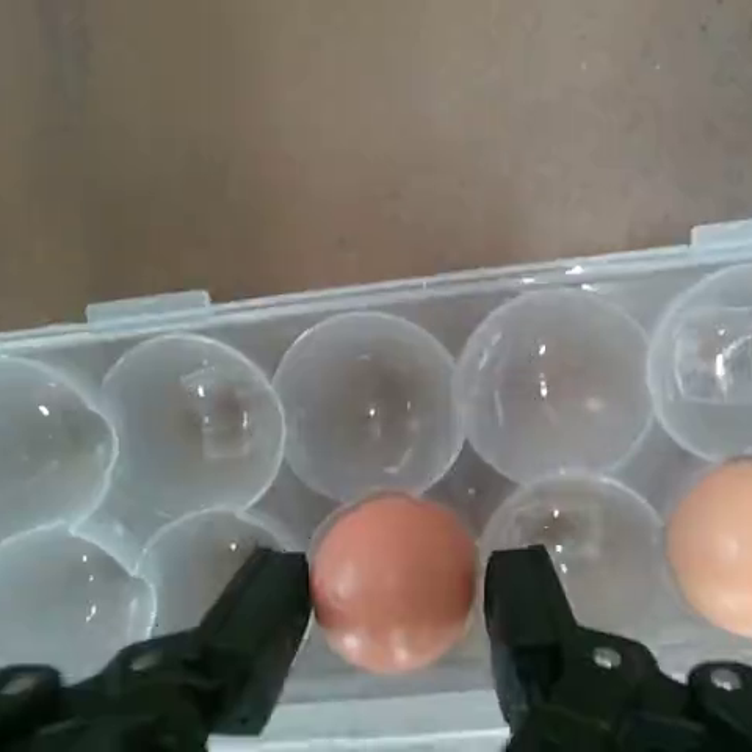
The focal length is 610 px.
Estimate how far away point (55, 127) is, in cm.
17.2
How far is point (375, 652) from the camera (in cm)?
12.3
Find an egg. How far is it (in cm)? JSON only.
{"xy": [395, 582], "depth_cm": 12.2}
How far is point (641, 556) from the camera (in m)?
0.165
